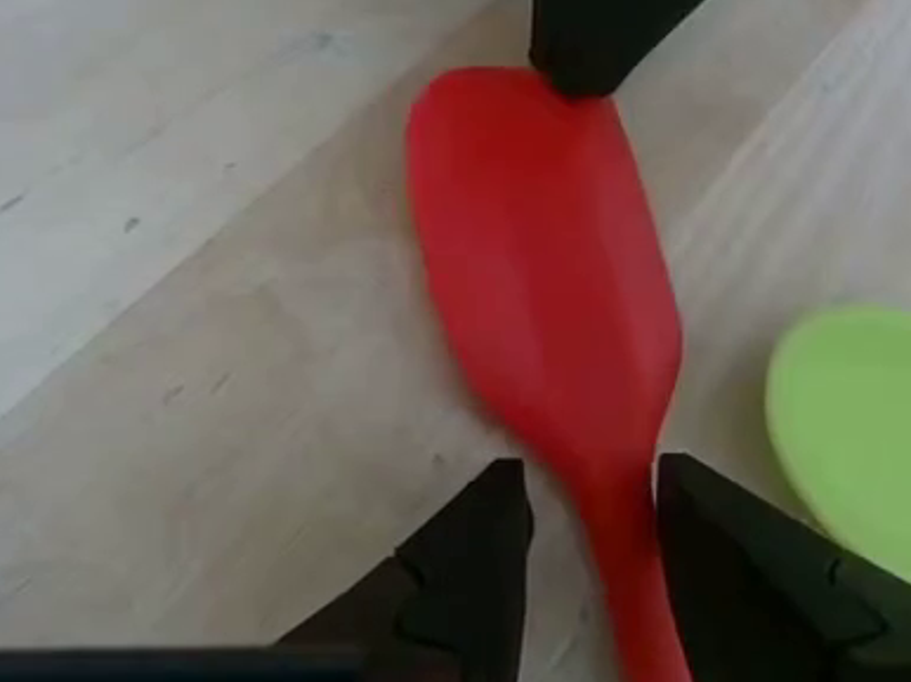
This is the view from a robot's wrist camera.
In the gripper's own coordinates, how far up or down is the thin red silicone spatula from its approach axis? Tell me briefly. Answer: Estimate: 3.1 cm up.
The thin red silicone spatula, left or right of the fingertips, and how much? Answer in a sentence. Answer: I'd say 0.6 cm to the left.
